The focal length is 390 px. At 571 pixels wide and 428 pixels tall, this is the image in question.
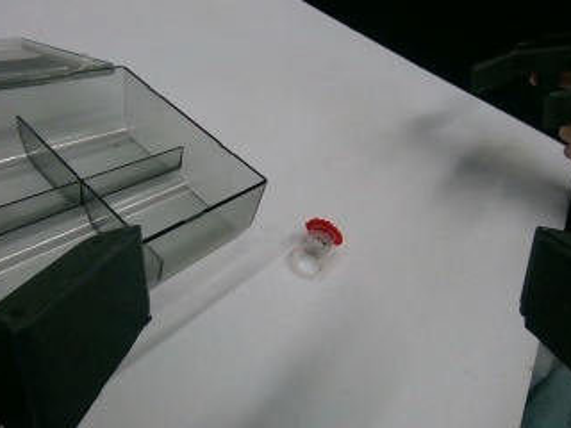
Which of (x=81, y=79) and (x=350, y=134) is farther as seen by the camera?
(x=350, y=134)

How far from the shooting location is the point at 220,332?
0.593 ft

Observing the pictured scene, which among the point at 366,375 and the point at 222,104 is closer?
the point at 366,375

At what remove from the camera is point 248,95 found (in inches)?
13.81

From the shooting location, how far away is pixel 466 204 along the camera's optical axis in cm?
32.2

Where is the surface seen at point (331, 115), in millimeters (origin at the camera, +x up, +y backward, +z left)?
(95, -369, -44)

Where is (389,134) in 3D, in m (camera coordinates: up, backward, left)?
(0.077, -0.374, -0.102)

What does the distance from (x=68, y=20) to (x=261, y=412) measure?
37.6 centimetres

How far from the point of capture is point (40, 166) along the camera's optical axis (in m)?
0.213

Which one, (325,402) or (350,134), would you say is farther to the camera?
(350,134)

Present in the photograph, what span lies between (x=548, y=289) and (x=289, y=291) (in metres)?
0.144

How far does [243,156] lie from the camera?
0.283 m

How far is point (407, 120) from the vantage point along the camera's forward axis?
0.411m

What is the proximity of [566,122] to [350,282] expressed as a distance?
0.184 meters

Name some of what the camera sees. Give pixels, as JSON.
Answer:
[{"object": "small ring", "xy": [314, 246]}]

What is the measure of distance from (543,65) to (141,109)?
314 millimetres

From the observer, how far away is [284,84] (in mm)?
387

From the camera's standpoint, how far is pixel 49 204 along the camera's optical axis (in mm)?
183
